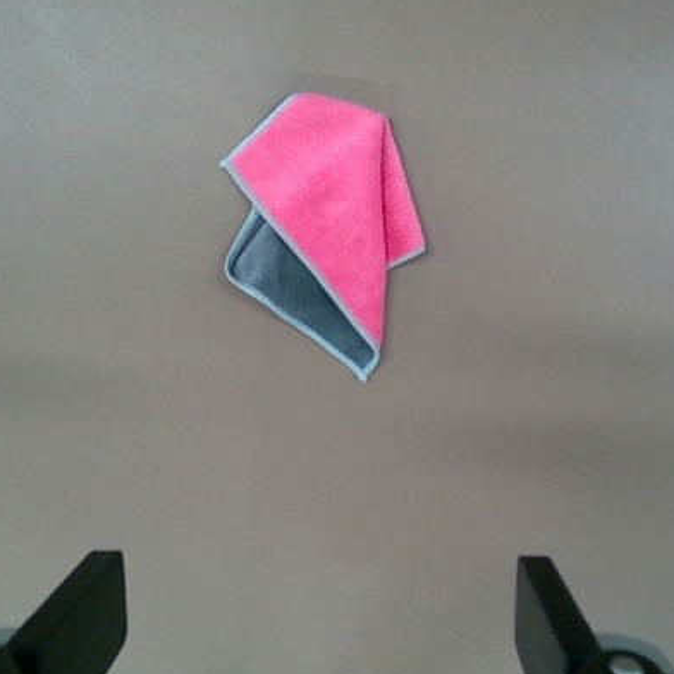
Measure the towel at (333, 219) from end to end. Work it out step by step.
Real span ≈ 17.1 cm
Opposite edges: (268, 306), (394, 138)
Apparent span = sqrt((394 - 268)^2 + (306 - 138)^2) = 210 px
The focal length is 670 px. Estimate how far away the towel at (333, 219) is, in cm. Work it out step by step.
Depth = focal length * real span / apparent span = 670 * 17.1 / 210 = 54.6 cm
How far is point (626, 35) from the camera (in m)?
0.517
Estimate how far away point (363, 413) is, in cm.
58.5
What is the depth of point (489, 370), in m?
0.576
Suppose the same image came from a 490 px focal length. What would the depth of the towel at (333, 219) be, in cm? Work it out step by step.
Depth = focal length * real span / apparent span = 490 * 17.1 / 210 = 39.9 cm
